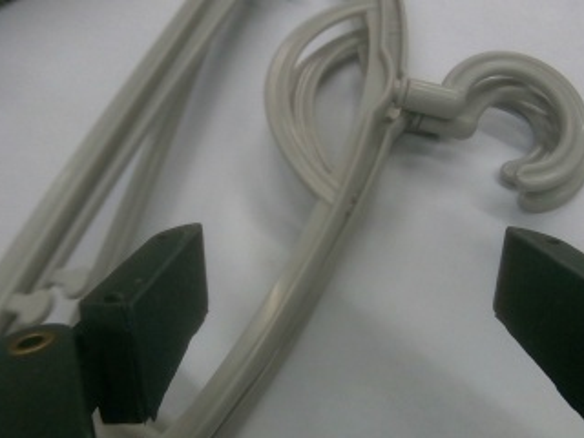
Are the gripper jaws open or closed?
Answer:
Open
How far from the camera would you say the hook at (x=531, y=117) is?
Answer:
18.3 centimetres.
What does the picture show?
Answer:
Grey plastic clothes hangers lie together on a white surface, with the dark jaws of a gripper in the foreground.
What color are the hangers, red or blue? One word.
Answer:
Grey
